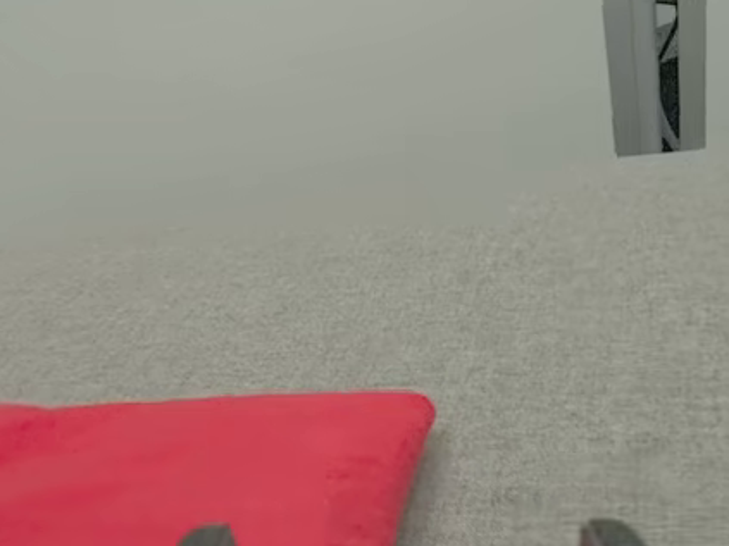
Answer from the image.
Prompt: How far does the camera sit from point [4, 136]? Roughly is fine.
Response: 0.81 m

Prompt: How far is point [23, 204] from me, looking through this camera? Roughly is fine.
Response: 0.84 m

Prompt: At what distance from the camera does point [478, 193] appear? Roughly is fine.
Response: 0.37 m

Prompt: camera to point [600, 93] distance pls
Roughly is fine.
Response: 0.65 m

